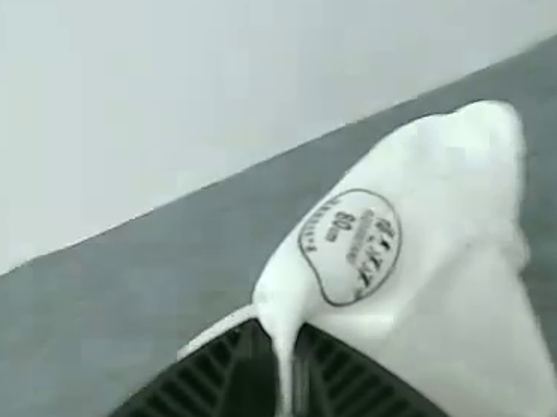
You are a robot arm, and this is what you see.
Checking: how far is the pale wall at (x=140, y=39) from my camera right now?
16.3 in
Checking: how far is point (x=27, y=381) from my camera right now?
17.0 in
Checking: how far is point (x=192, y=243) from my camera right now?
18.6 in
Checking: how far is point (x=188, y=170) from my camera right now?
19.2 in
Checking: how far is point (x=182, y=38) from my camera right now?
16.6 in
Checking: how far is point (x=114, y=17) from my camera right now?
15.8 in
